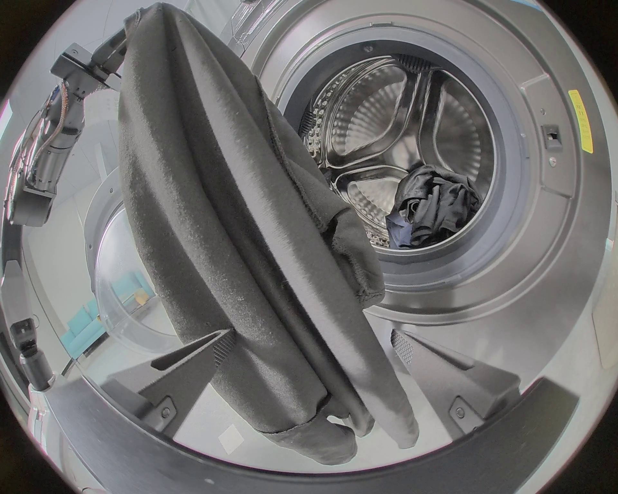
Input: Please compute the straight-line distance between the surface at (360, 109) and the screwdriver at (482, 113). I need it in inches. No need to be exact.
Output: no screwdriver in this image
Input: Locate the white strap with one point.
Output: not in frame
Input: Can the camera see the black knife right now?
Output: no
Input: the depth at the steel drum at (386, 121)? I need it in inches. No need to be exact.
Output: 13
